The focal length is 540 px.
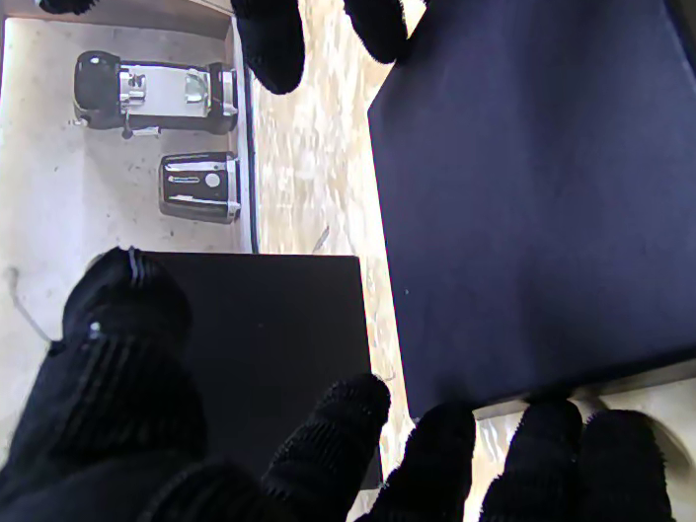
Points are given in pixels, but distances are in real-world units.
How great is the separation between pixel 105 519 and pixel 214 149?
804 millimetres

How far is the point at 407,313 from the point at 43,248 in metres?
0.592

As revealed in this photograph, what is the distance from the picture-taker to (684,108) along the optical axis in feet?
0.328

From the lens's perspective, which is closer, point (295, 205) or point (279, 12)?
point (279, 12)

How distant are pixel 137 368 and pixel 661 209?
0.097 meters

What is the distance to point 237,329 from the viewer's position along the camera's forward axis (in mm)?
317

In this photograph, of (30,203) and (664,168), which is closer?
(664,168)

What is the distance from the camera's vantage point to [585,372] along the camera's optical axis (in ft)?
0.406

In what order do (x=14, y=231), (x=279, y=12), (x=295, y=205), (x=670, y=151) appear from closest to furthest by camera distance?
(x=670, y=151) < (x=279, y=12) < (x=295, y=205) < (x=14, y=231)

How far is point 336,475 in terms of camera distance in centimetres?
12.3

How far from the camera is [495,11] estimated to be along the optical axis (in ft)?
0.518

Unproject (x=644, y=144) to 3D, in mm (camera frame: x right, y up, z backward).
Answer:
(58, 23, -108)

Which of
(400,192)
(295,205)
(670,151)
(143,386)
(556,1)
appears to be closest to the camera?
(143,386)

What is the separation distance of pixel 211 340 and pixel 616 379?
0.775 ft

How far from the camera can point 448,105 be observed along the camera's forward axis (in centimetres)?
18.2

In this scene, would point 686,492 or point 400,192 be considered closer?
point 686,492

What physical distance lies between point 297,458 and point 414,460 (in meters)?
0.032

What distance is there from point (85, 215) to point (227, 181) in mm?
204

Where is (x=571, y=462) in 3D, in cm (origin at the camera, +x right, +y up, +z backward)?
(5.3, -4.8, -12.8)

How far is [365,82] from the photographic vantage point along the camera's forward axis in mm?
355

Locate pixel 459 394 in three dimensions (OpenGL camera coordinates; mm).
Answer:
(36, -43, -173)

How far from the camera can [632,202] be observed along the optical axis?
0.111 m

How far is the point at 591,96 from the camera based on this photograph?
0.398ft
